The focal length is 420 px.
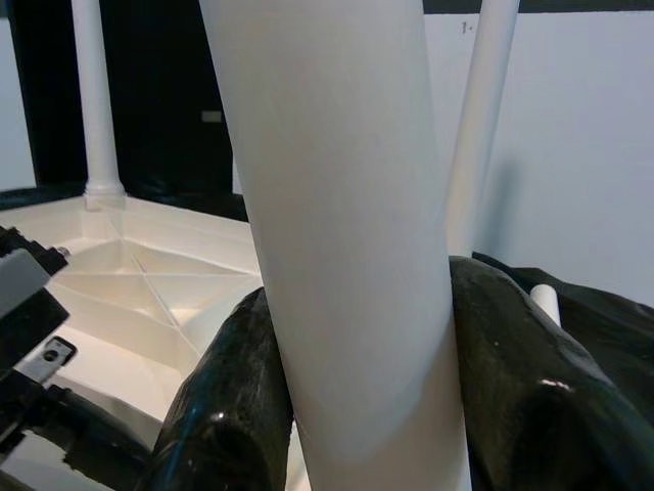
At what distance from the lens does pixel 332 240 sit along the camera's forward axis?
0.062m

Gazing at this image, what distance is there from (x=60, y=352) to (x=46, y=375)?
0.047ft

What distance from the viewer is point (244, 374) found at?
0.063m

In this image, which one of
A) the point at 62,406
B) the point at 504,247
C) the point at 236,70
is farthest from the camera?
the point at 504,247

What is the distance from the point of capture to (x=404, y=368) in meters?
0.066

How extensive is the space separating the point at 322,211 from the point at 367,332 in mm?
20

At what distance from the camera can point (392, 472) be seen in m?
0.072

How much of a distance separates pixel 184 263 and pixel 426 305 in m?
0.474

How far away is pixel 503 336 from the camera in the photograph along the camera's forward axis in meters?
0.061

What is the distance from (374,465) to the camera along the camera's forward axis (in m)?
0.072

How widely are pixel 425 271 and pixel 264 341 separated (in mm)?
29

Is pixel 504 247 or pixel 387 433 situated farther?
pixel 504 247

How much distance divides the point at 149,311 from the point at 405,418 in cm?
36.7

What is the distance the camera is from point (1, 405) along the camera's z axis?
0.170 metres

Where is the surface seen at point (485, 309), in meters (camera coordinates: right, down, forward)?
(0.025, 0.011, 0.066)

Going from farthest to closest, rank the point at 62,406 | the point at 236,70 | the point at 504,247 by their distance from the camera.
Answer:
the point at 504,247 > the point at 62,406 > the point at 236,70

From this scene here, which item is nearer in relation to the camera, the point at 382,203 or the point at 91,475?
the point at 382,203

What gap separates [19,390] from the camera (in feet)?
0.582

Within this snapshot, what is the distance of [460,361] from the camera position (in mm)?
71

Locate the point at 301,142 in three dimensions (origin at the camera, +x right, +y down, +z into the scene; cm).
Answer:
(-0.4, -1.4, 6.0)

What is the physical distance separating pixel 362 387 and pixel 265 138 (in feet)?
0.137

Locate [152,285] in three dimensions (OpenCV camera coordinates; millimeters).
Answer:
(-181, 46, 427)

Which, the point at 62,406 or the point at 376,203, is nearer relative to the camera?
the point at 376,203
